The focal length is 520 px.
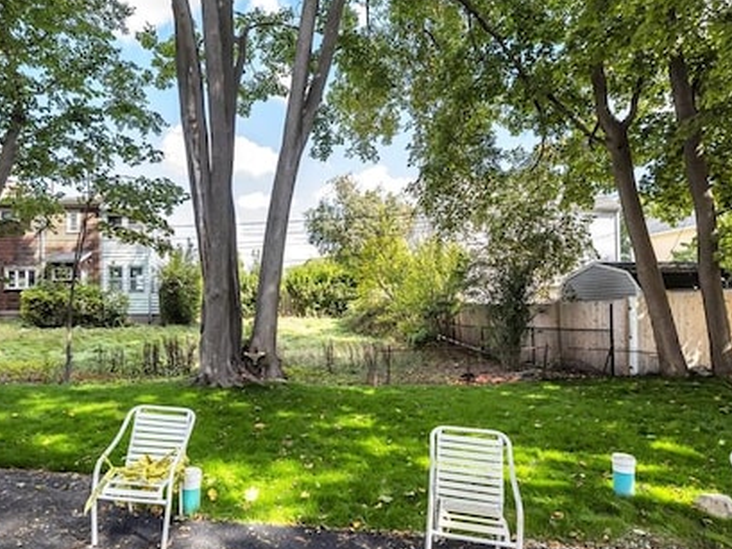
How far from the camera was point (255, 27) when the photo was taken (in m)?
10.3

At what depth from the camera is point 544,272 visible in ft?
43.1

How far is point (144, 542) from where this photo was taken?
349cm

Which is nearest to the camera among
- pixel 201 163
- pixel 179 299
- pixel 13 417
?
pixel 13 417

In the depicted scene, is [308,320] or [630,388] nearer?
[630,388]

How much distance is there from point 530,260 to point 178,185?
810 cm

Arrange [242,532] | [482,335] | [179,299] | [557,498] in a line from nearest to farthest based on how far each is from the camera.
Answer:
[242,532] → [557,498] → [482,335] → [179,299]

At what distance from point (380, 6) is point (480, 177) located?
4318 mm

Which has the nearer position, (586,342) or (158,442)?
(158,442)

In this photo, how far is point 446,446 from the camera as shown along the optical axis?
3943 millimetres

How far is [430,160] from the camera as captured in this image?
39.2ft

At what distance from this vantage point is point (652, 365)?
37.0 feet

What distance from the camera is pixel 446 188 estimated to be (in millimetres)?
12773

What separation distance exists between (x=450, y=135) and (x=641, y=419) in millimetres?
6602

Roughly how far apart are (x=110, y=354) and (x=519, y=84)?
35.7 ft

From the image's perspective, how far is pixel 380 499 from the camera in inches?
173

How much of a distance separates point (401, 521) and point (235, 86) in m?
7.41

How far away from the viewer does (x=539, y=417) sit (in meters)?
7.03

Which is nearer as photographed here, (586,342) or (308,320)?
(586,342)

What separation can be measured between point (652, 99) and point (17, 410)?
1341cm

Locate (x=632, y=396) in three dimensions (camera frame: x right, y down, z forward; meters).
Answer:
(4.07, 1.92, 8.65)

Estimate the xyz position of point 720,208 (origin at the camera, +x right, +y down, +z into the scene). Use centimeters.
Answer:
(672, -124, 1118)

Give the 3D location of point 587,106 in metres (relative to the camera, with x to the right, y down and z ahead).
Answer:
(4.31, -3.32, 11.24)
